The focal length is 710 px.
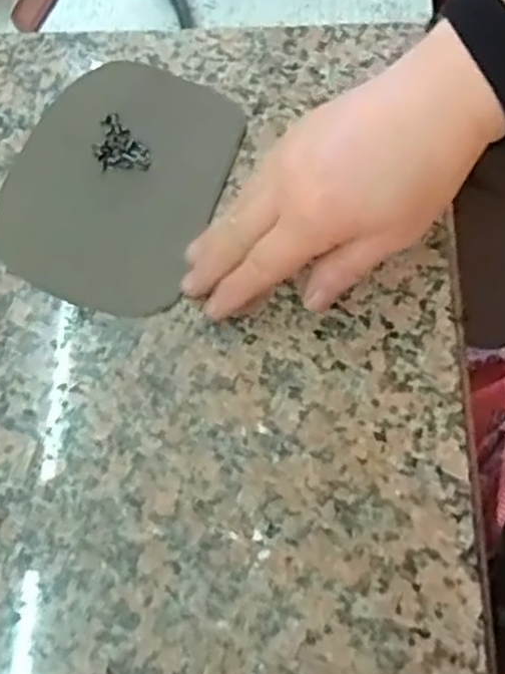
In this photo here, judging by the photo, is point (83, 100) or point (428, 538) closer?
point (428, 538)

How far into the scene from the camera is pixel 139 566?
14.05 inches

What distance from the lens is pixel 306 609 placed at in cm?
35.2

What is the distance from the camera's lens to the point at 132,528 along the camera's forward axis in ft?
1.185

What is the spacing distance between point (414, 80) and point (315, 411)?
0.168 meters

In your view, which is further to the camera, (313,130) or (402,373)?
(402,373)

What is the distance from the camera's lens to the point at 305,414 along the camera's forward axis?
37.2 cm

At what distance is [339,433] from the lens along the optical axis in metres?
0.369

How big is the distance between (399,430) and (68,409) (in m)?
0.167

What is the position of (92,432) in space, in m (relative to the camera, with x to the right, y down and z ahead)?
(-0.083, 0.047, 0.372)

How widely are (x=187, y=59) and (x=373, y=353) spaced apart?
0.696 feet

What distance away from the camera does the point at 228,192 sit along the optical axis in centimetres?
40.1

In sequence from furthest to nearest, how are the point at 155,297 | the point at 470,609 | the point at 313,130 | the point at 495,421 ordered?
the point at 495,421
the point at 155,297
the point at 470,609
the point at 313,130

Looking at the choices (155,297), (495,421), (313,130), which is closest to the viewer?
(313,130)

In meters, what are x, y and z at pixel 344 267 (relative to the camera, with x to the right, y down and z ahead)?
(0.042, -0.033, 0.330)

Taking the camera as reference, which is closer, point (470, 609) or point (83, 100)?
point (470, 609)

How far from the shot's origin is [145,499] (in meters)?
0.364

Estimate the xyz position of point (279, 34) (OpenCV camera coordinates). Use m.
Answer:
(0.018, -0.190, 0.425)

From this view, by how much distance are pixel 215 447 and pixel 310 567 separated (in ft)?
0.223

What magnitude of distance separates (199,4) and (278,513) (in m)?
0.338

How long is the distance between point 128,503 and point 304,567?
8.8cm

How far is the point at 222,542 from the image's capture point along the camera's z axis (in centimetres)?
35.9

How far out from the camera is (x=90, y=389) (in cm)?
37.7
